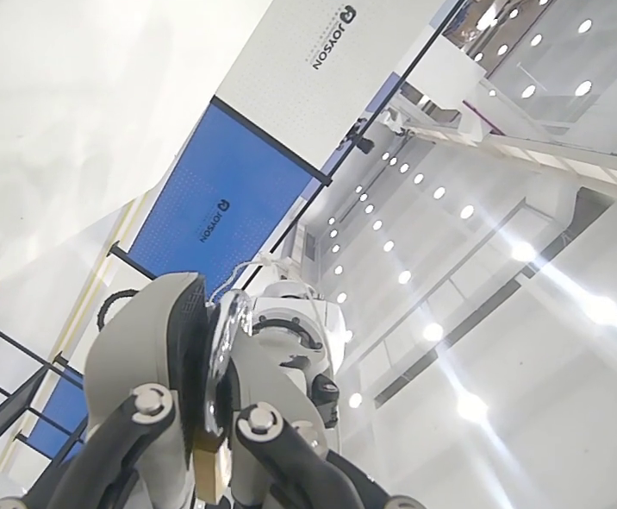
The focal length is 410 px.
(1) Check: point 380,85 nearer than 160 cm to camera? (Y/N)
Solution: N
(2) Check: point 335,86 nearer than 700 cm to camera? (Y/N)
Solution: Y
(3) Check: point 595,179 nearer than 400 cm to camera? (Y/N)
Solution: N
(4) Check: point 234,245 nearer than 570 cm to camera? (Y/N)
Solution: Y
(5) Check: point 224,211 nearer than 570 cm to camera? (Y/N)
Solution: Y
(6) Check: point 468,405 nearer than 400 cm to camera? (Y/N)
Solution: N
